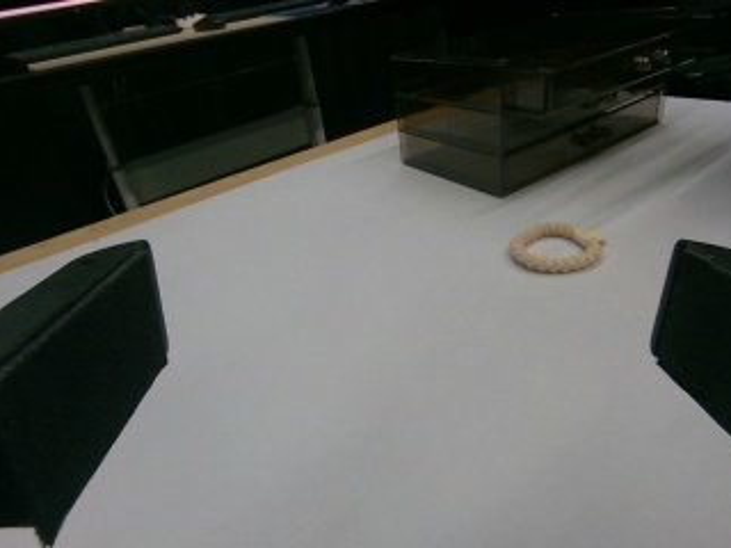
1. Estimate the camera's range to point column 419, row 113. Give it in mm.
445
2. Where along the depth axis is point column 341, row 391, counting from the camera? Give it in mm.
245
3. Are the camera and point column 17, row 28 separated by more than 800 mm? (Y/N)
Y.
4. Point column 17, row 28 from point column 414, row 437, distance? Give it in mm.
1755
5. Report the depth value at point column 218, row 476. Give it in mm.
213
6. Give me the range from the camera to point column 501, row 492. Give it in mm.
188
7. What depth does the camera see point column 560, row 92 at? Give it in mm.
395
